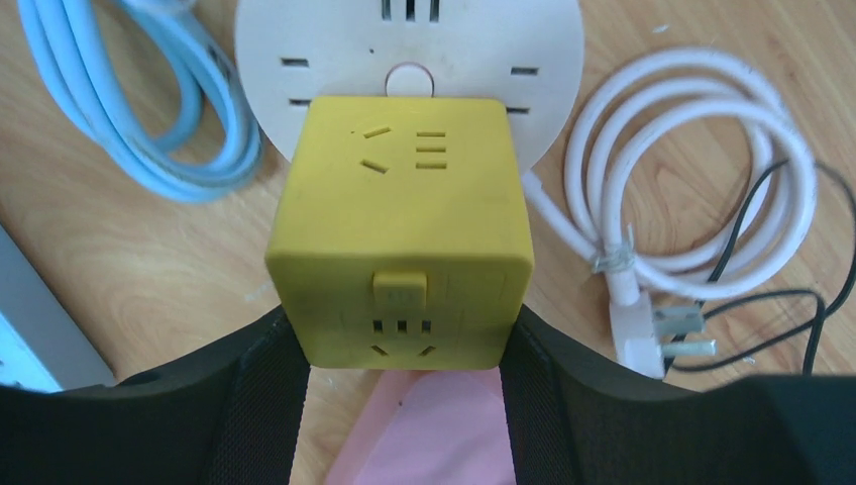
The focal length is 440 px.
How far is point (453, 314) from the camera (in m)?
0.107
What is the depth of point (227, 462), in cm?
8.0
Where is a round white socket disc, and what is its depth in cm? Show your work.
Position in the image: (409, 61)
Opposite edges: (242, 85), (579, 85)
Size in pixels = 579 - 242 = 337 px
True size ≈ 9.9 cm
Distance from the camera = focal length · true size / size in pixels = 440 · 9.9 / 337 = 12.9 cm
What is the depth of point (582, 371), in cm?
7.7
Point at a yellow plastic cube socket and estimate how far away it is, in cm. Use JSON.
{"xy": [402, 244], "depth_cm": 9.1}
